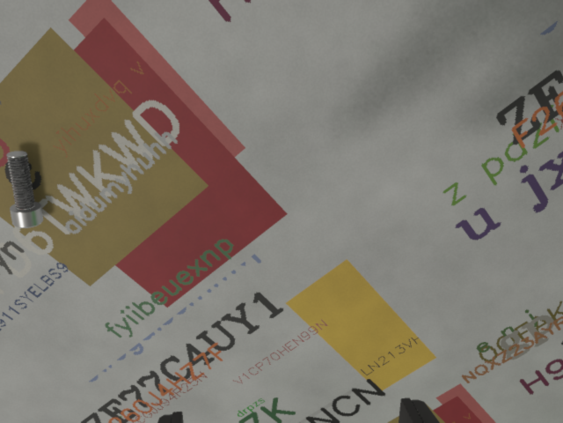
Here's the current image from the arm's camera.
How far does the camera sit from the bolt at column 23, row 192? 181mm.
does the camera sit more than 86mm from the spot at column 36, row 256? Yes.
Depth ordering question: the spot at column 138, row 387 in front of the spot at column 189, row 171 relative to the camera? No.
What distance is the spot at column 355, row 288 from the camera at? 230mm.
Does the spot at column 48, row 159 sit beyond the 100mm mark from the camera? Yes.
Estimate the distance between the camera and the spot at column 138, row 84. 175mm.
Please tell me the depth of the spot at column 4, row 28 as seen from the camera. 162mm.
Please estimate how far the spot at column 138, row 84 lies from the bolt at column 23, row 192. 69mm.
